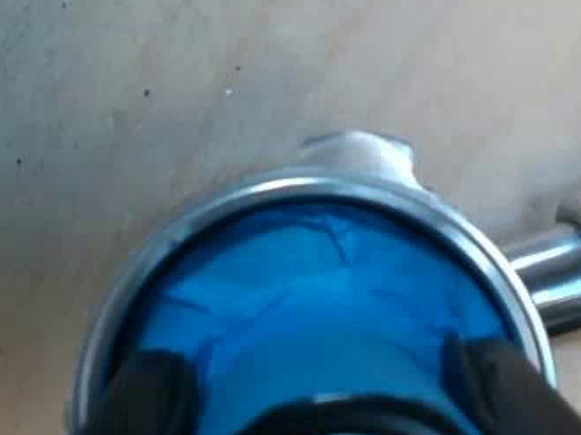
How far are the blue tamper at <295, 283> and the metal holder at <295, 183> from each other?
(A) 1.4 cm
(B) 2.8 cm
(A)
How far are the spot at <418, 244> and the spot at <525, 383> from each other?
(A) 2.8 cm
(B) 4.9 cm
(A)
How far are the spot at <88, 123> and the spot at <459, 292> from each other?
(A) 34.5 cm
(B) 5.7 cm
(C) 10.4 cm
(D) 19.0 cm
(B)
How far are the spot at <308, 234> and the spot at <580, 116> from each other?
(A) 3.8 cm
(B) 1.8 cm
(C) 2.6 cm
(D) 5.6 cm
(D)
Distance to the metal holder at <295, 183> exceeds distance to the spot at <525, 383> by how much?
(A) 2.3 cm
(B) 0.5 cm
(C) 0.2 cm
(D) 1.0 cm
(A)
I want to know how far the spot at <418, 244> is from the camera.
(A) 8.7 cm
(B) 12.9 cm
(B)
